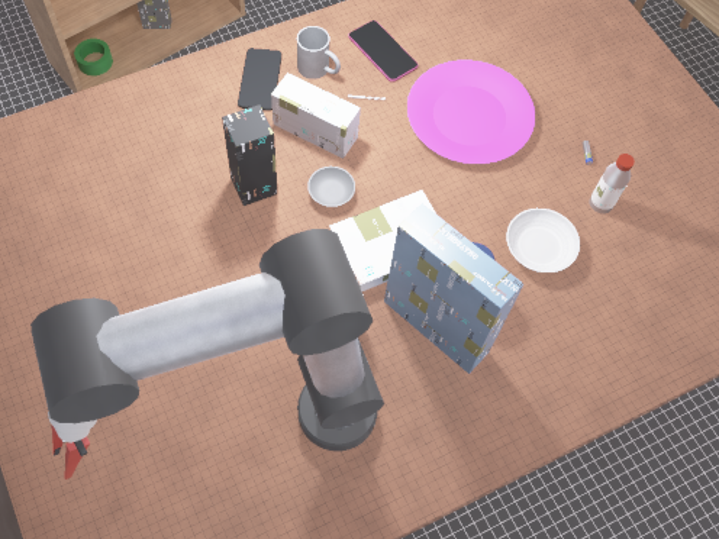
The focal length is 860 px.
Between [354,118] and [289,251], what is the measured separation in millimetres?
722

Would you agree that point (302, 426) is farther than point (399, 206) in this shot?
No

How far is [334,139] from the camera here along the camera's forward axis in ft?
5.485

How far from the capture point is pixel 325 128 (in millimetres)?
1654

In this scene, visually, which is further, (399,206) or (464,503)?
(399,206)

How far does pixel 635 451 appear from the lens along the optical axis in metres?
2.179

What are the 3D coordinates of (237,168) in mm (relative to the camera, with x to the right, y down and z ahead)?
(-222, -182, 1552)

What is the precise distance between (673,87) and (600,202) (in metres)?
0.375

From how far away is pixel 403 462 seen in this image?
1.443 meters

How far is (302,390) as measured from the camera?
4.781 feet

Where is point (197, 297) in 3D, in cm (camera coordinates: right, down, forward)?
(-18.6, 3.3, 98.9)

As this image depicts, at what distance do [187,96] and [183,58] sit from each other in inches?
3.95

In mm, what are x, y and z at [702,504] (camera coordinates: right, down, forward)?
(840, 577, 2127)

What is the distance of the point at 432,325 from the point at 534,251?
28.3 cm

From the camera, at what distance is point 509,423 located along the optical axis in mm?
1484

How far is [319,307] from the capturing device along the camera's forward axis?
94.5cm

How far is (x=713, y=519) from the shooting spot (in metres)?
2.112

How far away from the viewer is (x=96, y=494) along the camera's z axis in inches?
54.80

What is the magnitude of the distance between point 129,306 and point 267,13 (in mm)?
1520

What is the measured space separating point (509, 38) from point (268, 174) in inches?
25.90
